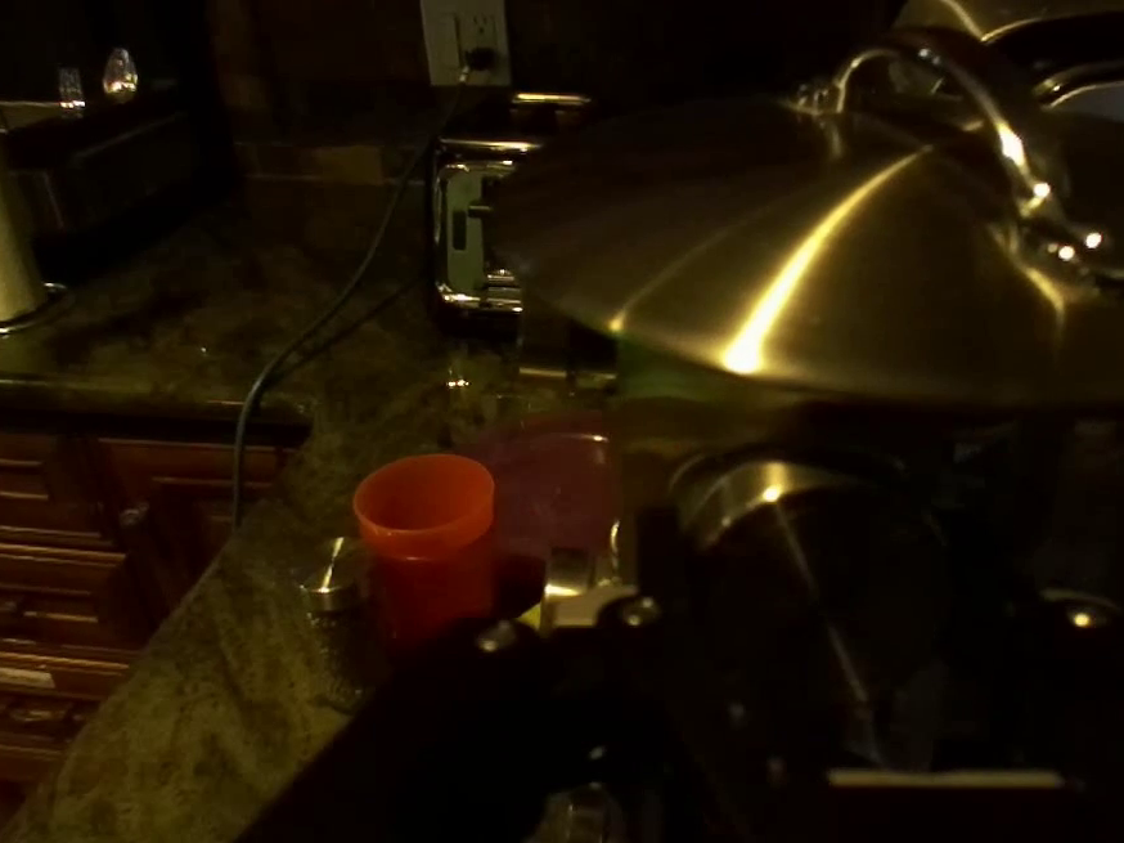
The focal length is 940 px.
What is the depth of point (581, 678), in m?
0.119
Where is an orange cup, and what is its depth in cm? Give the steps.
Pixel: (425, 503)
Opposite edges: (373, 562), (491, 536)
Size in the image = √((491 − 373)² + (562 − 536)²) = 121 px
Actual size ≈ 6.4 cm
Distance = focal length × actual size ÷ size in the image = 940 × 6.4 ÷ 121 = 49.7 cm
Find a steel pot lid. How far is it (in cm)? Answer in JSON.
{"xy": [1048, 259], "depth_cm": 14.9}
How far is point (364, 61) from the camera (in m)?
1.287
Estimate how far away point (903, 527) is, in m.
0.146
